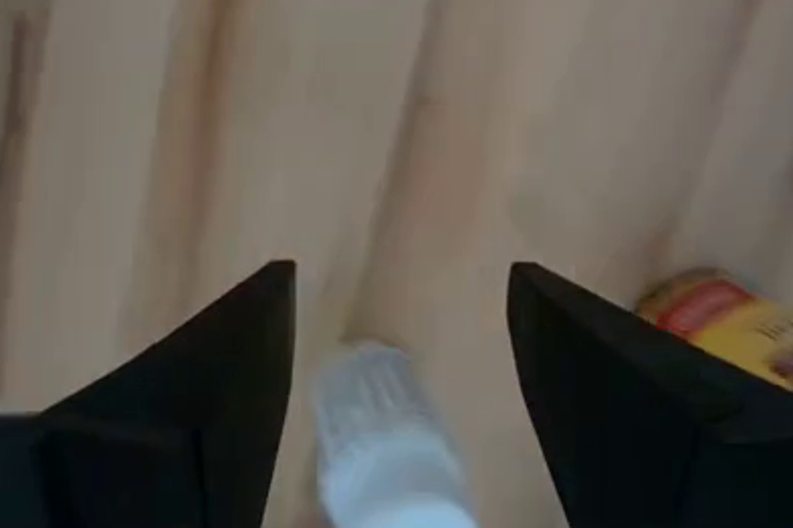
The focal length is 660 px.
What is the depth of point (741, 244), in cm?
30.6
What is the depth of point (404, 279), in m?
0.282
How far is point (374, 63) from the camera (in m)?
0.255
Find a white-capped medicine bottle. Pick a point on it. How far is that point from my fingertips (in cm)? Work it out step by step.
Where the fingertips would meet: at (414, 297), depth ≈ 11.0 cm
White-capped medicine bottle: at (380, 460), depth ≈ 21.6 cm
Ahead = object depth - fingertip depth = 21.6 - 11.0 = 10.6 cm
Right of the fingertips ≈ -0.1 cm
Down from the fingertips ≈ 7.3 cm
Distance = sqrt(ahead^2 + right^2 + down^2) = sqrt(10.6^2 + (-0.1)^2 + 7.3^2) = 12.9 cm
